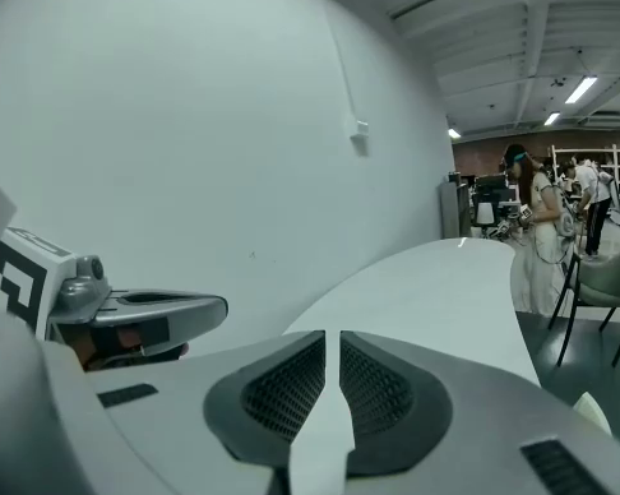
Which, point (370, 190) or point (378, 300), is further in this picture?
point (370, 190)

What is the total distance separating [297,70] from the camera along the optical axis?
51.6 cm

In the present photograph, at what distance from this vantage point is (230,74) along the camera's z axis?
0.40 meters

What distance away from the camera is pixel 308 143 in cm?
57.8

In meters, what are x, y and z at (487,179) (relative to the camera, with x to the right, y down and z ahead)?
(3.272, -1.246, 2.574)

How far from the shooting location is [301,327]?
1.693 feet

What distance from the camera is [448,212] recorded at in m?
1.33

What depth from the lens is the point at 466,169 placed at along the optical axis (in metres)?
3.82

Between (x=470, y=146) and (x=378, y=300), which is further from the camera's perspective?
(x=470, y=146)

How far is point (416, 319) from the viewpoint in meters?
0.42

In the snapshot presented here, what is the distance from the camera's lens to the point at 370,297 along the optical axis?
0.57 metres

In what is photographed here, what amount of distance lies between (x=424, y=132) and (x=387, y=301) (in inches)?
54.24

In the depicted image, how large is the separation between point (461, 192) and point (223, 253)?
1910mm

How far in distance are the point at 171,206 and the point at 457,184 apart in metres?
2.01

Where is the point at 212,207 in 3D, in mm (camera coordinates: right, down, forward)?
(-233, -93, 437)

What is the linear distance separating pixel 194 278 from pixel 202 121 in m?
0.37

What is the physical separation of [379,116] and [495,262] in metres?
0.85

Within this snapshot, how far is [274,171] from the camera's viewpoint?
0.52 meters

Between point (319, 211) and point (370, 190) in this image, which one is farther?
point (370, 190)

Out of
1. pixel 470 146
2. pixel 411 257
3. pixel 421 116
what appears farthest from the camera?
pixel 470 146

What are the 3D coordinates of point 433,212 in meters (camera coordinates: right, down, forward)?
(0.942, -0.264, 1.289)

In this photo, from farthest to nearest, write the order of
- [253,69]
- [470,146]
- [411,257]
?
[470,146]
[411,257]
[253,69]

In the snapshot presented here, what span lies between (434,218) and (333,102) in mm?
1179
